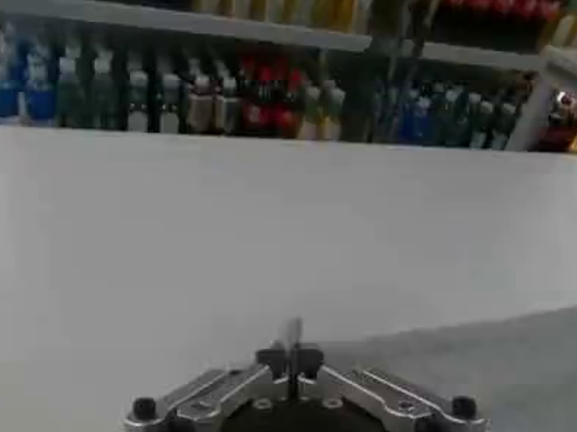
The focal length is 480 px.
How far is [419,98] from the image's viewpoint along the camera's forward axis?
1.378 meters

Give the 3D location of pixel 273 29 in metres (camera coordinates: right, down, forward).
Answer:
(-0.036, -0.421, 1.111)

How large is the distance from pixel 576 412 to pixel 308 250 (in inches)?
6.57

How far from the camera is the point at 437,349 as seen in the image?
262 millimetres

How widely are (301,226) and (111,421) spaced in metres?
0.183

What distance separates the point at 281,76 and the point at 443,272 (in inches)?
38.33

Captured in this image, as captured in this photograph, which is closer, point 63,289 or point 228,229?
point 63,289

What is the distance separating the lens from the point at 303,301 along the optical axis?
0.273m

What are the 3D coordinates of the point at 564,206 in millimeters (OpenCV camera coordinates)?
(250, -8, 453)

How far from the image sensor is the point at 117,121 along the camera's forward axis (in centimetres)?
112.3

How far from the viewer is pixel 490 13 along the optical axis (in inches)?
51.27

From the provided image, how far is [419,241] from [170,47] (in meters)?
1.109

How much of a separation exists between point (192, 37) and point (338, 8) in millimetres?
385

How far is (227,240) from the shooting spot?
0.304m

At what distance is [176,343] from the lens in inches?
9.01

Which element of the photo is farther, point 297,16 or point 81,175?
point 297,16

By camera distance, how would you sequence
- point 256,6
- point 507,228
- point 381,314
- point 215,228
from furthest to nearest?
1. point 256,6
2. point 507,228
3. point 215,228
4. point 381,314

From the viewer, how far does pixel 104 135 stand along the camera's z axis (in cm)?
38.6

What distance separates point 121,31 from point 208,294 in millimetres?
1134

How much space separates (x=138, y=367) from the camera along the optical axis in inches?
8.40

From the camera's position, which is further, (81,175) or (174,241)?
(81,175)

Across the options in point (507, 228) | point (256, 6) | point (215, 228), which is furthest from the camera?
point (256, 6)

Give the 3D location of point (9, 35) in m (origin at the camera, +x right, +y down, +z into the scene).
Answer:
(-0.679, -0.438, 1.145)
